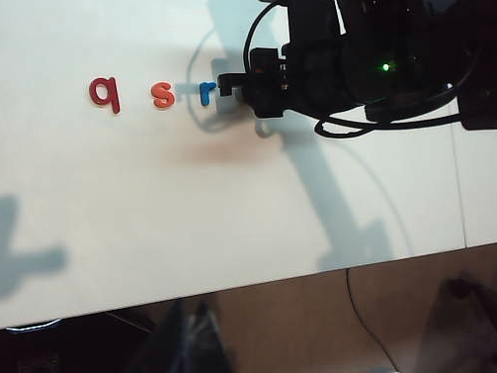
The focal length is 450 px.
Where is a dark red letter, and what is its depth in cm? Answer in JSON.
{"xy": [109, 83], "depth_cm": 39.8}
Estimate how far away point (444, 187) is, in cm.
59.5
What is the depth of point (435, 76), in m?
0.254
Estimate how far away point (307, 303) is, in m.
1.320
